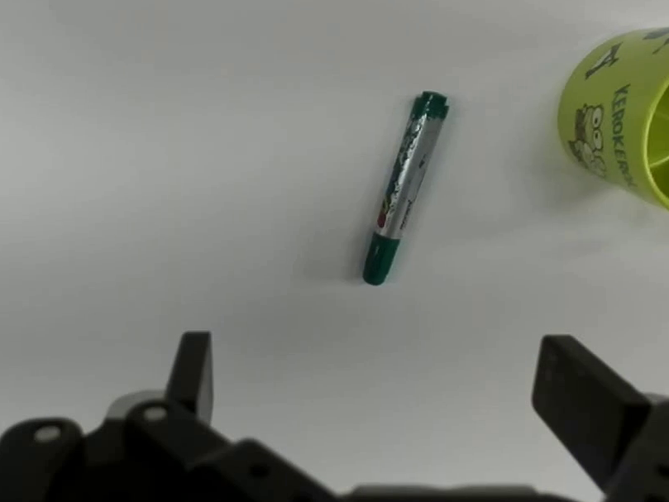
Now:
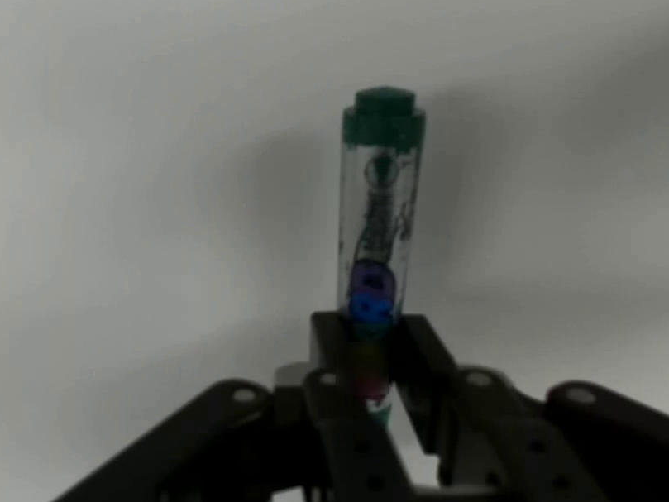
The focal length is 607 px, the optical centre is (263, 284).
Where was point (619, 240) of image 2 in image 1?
[463, 188]
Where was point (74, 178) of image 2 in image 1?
[198, 117]
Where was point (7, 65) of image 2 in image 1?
[178, 57]
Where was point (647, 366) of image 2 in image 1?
[473, 259]
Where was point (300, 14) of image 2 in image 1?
[323, 55]
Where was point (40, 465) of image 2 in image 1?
[144, 275]
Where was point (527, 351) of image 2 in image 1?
[413, 242]
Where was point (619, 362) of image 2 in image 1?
[459, 255]
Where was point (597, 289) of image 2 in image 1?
[451, 213]
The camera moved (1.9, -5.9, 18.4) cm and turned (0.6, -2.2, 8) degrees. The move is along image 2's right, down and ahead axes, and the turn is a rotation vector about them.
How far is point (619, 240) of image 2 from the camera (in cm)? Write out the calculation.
Same point in image 1: (463, 188)
Lens distortion: small
Corrected for the turn = (463, 188) rotated by (-0.6, 2.2, -8) degrees = (474, 164)
Disparity in x = 474 - 619 = -145 px
Pixels from centre = 474 - 263 = 211 px
Depth = (focal length * move right - pixels from centre * move ahead) / disparity = (607 * 1.9 - 211 * 18.4) / (-145) = (1153.3 - 3882.4) / (-145) = -2729.1 / (-145) = 18.8 cm
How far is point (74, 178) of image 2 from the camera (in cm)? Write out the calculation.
Same point in image 1: (198, 117)
Lens distortion: small
Corrected for the turn = (198, 117) rotated by (-0.6, 2.2, -8) degrees = (200, 133)
Disparity in x = 200 - 74 = 126 px
Pixels from centre = 200 - 263 = -63 px
Depth = (focal length * move right - pixels from centre * move ahead) / disparity = (607 * 1.9 - (-63) * 18.4) / 126 = (1153.3 - (-1159.2)) / 126 = 2312.5 / 126 = 18.4 cm
